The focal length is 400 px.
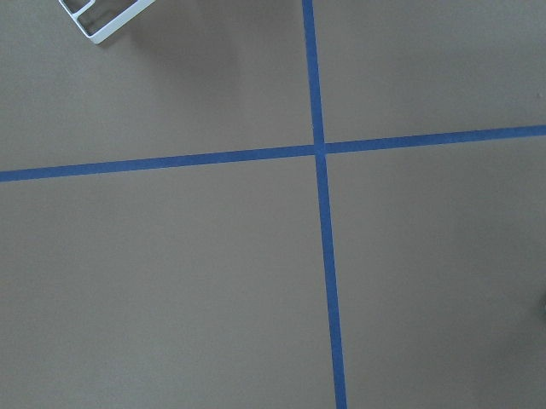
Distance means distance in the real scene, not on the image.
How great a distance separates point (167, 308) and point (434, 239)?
0.258 meters

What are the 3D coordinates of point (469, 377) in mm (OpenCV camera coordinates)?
(180, 158, 364)

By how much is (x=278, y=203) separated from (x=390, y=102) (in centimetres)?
14.0

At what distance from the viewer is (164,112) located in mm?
377

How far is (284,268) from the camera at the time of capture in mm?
371

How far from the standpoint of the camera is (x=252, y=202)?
37.3cm

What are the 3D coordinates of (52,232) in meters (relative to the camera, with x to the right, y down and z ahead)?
(-0.212, 0.024, 0.380)

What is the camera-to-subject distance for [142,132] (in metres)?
0.377

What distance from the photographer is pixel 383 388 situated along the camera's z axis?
1.203 feet

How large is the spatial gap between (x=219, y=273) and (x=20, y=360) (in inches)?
8.30

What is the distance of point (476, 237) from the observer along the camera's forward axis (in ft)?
1.197

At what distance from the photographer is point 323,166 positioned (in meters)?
0.371

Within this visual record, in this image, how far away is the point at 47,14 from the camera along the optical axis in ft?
1.254

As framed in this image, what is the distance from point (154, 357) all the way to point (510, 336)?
1.086ft

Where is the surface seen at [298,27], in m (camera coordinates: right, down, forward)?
(0.023, -0.169, 0.373)

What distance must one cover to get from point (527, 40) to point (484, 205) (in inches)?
6.27

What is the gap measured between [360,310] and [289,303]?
66 mm

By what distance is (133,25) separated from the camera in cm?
37.9
